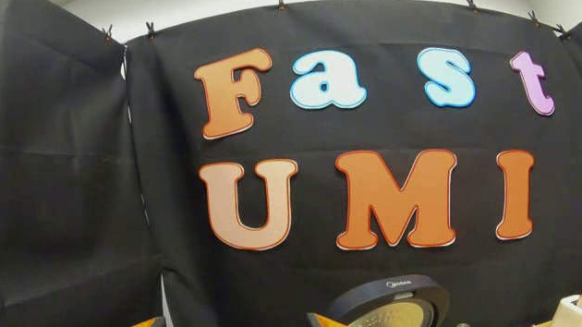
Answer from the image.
How far back from the lens is the point at (442, 163)?
a: 51 cm
b: 33 cm
c: 78 cm
d: 121 cm
c
Tell me how far into the scene the point at (252, 115) sits, measured from the camera.
a: 90 cm
b: 156 cm
a
Of the two, the point at (356, 316) and the point at (291, 117), which one is farther back?
a: the point at (291, 117)
b: the point at (356, 316)
a
